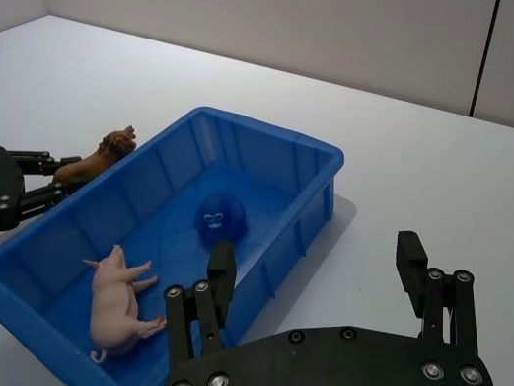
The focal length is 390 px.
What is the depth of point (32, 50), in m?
0.734
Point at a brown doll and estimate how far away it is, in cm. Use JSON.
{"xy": [118, 144], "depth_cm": 39.6}
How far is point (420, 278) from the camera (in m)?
0.150
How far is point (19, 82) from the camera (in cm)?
64.5
